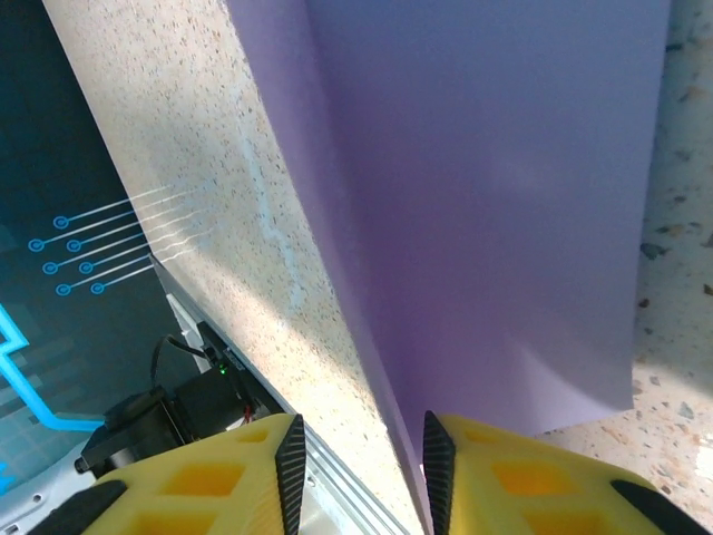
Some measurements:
Tell me which way, left or right, the TCP should go for the rail at (334,490).
A) right B) left
Answer: B) left
by how far is the rail at (334,490) above or below the gripper axis in the wrist cam image
A) 10.2 inches down B) 10.2 inches up
Answer: A) 10.2 inches down
